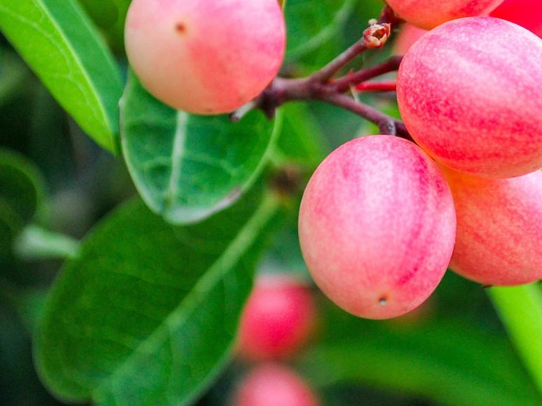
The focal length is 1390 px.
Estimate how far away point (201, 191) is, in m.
0.162
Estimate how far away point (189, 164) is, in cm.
16.3
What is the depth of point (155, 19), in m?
0.147
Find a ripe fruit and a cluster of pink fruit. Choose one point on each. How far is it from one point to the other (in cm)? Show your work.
Ripe fruit: at (377, 226), depth ≈ 14.2 cm
Cluster of pink fruit: at (439, 89), depth ≈ 14.5 cm
Difference in the image plane ≈ 1.5 cm
Depth difference = 14.5 − 14.2 = 0.3 cm
Distance = √(difference in the image plane² + depth difference²) = √(1.5² + 0.3²) = 1.5 cm
